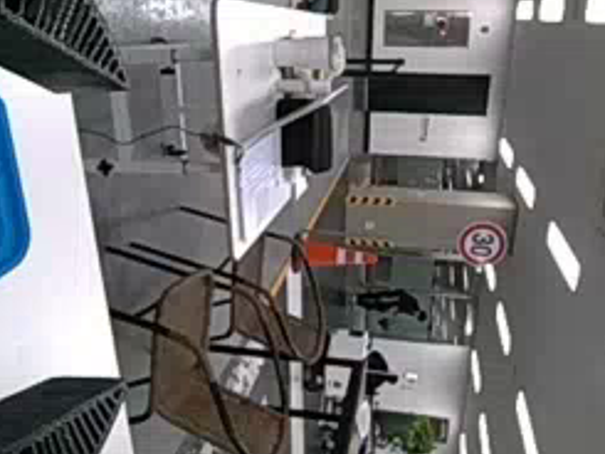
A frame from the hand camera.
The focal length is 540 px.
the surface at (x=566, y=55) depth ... 5870mm
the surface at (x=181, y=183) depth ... 2660mm
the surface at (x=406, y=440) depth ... 9981mm
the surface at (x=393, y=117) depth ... 9573mm
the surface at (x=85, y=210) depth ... 603mm
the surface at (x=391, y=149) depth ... 9857mm
